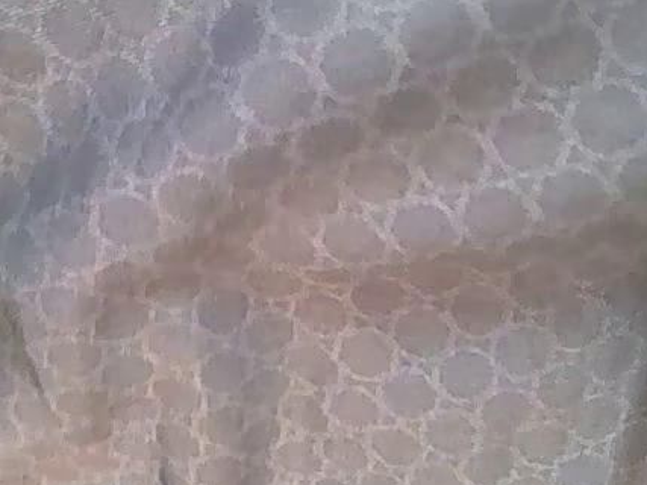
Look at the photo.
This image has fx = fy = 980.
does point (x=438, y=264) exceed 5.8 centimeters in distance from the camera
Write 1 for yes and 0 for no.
1

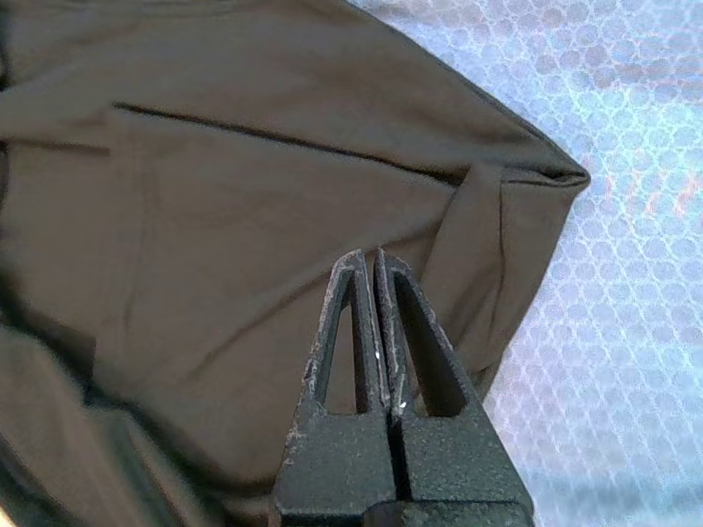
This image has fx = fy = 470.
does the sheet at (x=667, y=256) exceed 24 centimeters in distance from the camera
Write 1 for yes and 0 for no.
0

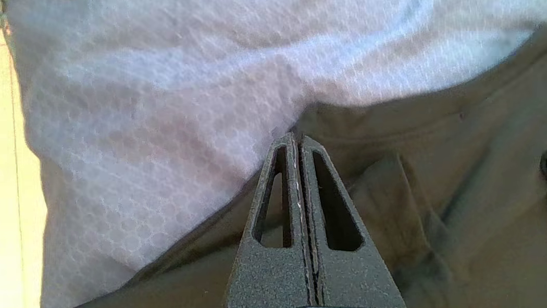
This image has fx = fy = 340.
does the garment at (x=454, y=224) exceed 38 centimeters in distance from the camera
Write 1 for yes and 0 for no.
0

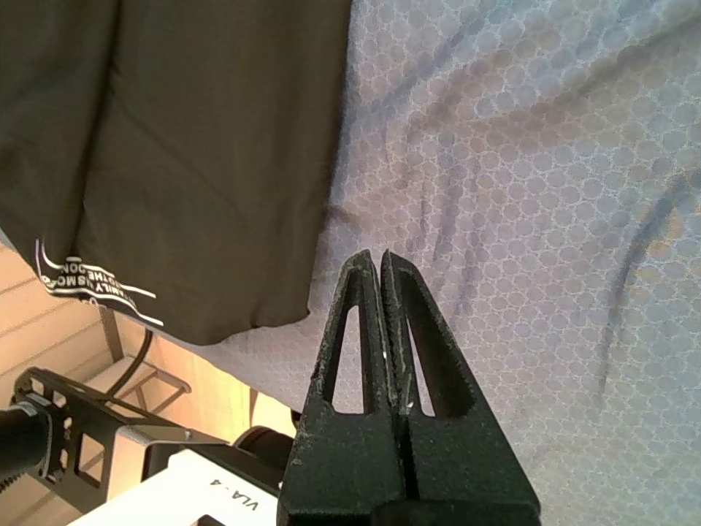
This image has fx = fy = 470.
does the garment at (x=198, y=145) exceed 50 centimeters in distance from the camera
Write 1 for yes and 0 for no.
0

